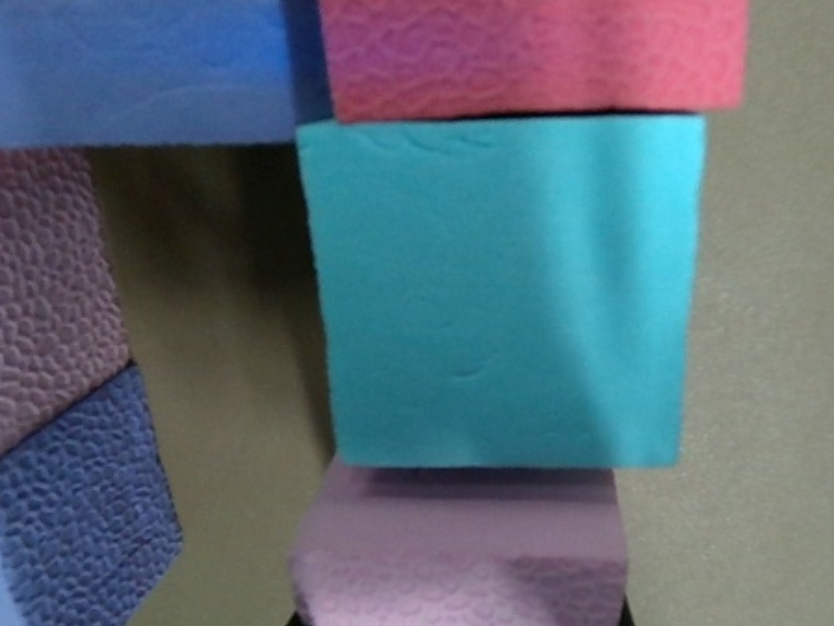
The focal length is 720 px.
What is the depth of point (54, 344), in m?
0.158
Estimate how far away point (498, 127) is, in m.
0.105
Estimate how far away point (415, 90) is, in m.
0.103
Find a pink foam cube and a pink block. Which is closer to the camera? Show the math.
Pink foam cube: at (482, 12), depth ≈ 9.9 cm
Pink block: at (461, 593), depth ≈ 12.7 cm
Comparison: 9.9 < 12.7
Closer to the camera: pink foam cube
